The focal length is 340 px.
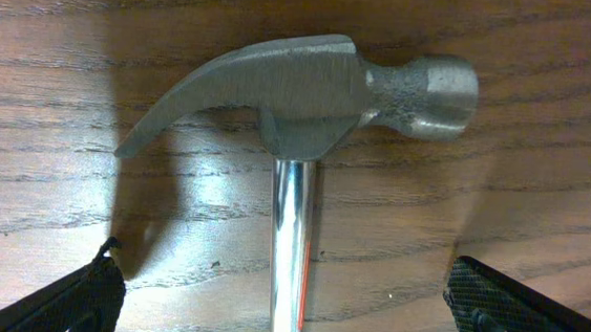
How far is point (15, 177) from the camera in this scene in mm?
82

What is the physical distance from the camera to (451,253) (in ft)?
0.322

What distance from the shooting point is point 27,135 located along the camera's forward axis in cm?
7.7

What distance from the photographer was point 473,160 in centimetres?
8.4

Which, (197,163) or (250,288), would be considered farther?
(250,288)

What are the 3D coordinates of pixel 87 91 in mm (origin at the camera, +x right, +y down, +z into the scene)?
(-46, -17, 73)

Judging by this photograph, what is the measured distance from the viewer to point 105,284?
87 millimetres

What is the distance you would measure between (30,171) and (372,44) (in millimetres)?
87

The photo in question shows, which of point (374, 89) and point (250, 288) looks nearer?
point (374, 89)

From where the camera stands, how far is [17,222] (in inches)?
3.50

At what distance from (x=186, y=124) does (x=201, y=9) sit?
0.025 meters

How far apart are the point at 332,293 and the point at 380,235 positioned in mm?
25

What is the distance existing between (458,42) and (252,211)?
0.061m

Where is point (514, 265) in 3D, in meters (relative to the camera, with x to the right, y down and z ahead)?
(0.063, 0.029, 0.101)

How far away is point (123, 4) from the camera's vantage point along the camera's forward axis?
6.5 centimetres

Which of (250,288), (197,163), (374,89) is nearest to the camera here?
(374,89)

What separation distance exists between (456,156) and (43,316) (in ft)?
0.316

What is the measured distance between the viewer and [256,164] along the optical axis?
83 mm

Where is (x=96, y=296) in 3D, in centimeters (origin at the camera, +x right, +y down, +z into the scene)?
(-5.0, 3.3, 8.3)

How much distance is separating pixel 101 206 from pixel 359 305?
0.264ft

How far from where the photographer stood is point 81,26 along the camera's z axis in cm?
6.7

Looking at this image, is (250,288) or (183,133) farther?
(250,288)

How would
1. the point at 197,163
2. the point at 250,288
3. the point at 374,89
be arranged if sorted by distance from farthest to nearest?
the point at 250,288, the point at 197,163, the point at 374,89
